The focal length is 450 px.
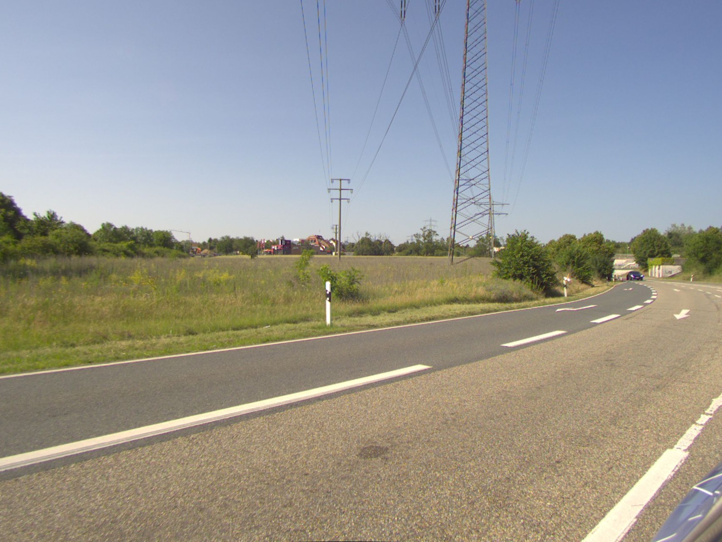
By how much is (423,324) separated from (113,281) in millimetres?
17868

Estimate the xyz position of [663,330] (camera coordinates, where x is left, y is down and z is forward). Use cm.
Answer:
(-742, 140, 1124)

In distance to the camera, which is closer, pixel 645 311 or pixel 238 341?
pixel 238 341

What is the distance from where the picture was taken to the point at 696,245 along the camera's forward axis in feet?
268

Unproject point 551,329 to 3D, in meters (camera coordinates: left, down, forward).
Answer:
(-4.75, 1.39, 11.37)

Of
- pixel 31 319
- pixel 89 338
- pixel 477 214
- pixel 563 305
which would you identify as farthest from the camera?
pixel 477 214

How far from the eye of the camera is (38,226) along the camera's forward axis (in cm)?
5320

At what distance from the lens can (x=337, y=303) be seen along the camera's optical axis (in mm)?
15886

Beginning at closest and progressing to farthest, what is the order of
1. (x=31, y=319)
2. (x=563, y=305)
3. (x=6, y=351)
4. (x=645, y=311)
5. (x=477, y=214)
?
(x=6, y=351), (x=31, y=319), (x=645, y=311), (x=563, y=305), (x=477, y=214)

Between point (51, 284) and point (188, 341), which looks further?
point (51, 284)

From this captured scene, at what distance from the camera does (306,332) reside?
10051 mm

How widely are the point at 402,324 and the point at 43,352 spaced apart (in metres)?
7.92

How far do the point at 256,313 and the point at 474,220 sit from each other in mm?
59931

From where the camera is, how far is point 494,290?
21750 mm

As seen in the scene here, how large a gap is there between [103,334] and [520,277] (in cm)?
2621

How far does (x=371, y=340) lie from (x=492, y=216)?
57.4 metres

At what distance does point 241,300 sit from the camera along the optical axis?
14.8 m

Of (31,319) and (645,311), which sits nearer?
(31,319)

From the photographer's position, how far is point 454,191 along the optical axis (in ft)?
212

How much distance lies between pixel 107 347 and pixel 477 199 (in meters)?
60.5

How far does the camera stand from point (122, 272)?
2567cm

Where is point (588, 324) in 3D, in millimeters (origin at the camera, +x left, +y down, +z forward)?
(-6142, 1380, 12330)

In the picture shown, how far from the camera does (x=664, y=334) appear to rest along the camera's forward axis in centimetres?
1047
